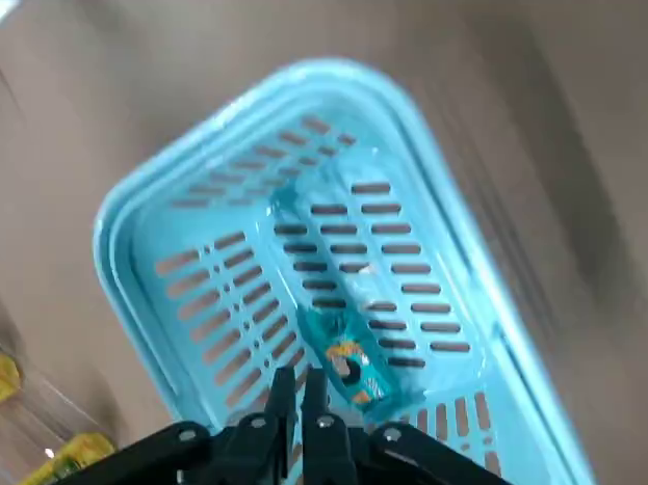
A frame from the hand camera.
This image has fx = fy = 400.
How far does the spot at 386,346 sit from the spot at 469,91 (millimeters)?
250 mm
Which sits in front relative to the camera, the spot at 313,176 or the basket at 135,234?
the basket at 135,234
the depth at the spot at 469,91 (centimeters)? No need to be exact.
35 cm
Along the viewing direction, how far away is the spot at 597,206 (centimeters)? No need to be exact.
34 cm
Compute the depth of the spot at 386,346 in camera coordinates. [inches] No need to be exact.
16 in
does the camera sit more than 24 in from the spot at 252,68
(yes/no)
no
